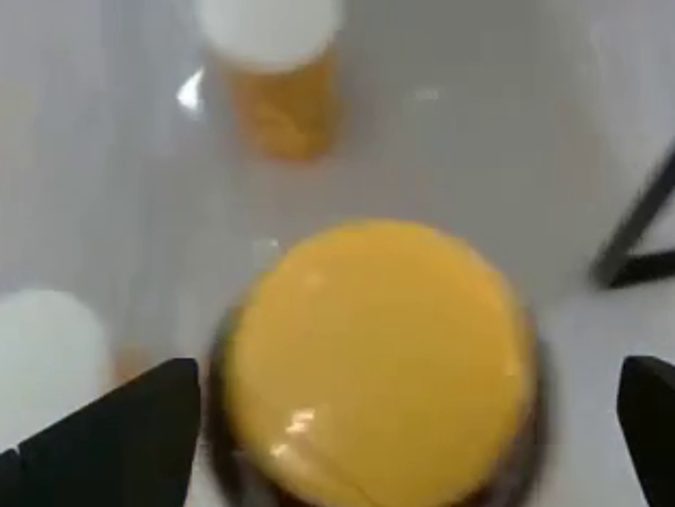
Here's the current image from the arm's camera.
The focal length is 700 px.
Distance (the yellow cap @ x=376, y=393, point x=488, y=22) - 0.239 m
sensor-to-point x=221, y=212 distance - 0.279 m
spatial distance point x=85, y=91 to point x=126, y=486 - 0.261 m
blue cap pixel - no blue cap in view
